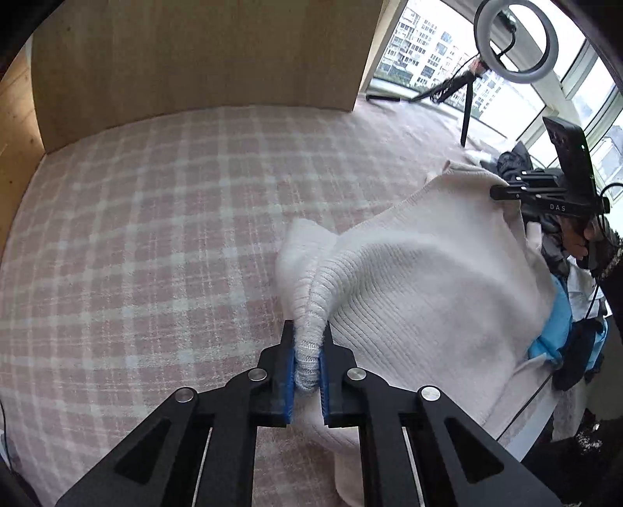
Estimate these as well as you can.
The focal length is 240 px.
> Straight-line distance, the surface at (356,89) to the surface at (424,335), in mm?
about 371mm
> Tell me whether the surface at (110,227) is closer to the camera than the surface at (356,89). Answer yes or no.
yes
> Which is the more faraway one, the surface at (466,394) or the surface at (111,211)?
the surface at (111,211)
